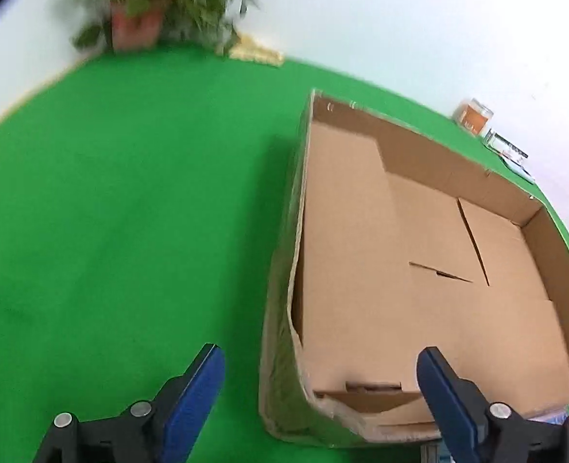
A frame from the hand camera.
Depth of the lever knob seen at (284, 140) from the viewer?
I don't see any lever knob in this image.
Do you think the surface at (384, 314) or the surface at (532, 156) is closer to the camera?
the surface at (384, 314)
distance from the green table seen at (101, 232) to the surface at (534, 159)?
approximately 131.7 cm
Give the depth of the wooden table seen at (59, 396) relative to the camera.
I can't tell, because I don't see any wooden table.
Check which of the surface at (149, 151) and the surface at (385, 455) is farther from the camera.
the surface at (149, 151)
Locate the orange jar and estimate the distance from the camera (centimetres).
(474, 118), 75.8 cm
